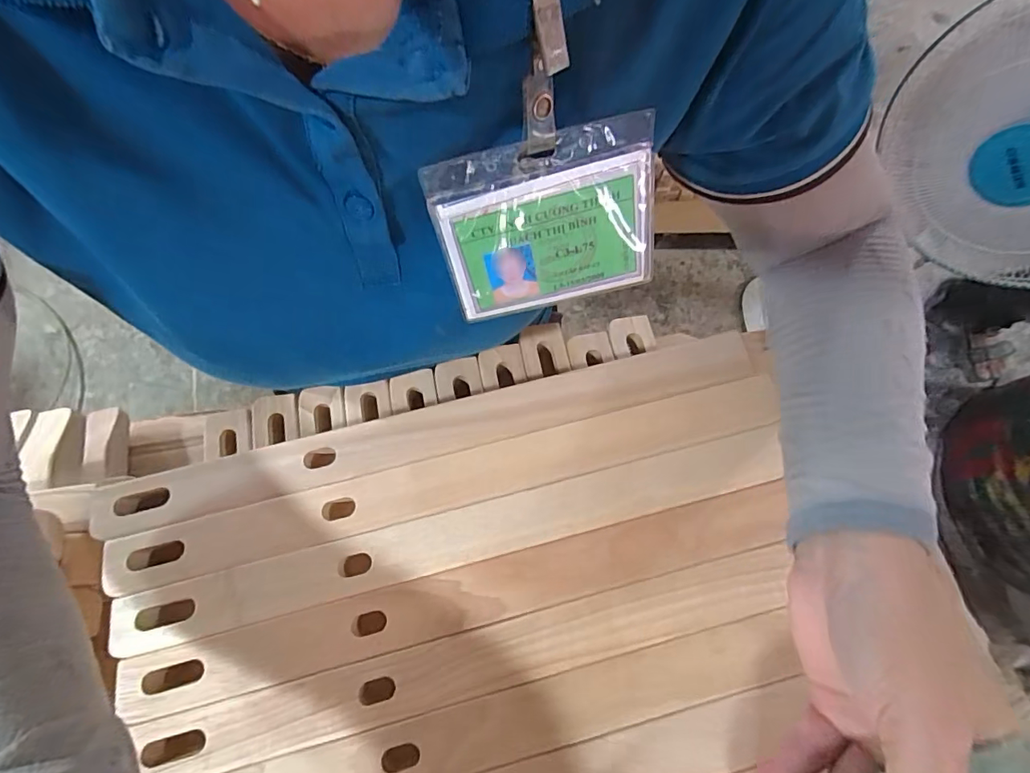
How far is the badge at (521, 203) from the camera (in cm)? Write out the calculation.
Endpoints: (436, 234), (653, 183)
Actual size ≈ 10.3 cm
Size in the image = √((653 − 436)² + (234 − 183)²) = 223 px
Focal length ≈ 490 px
Distance = focal length × actual size / size in the image = 490 × 10.3 / 223 = 22.6 cm
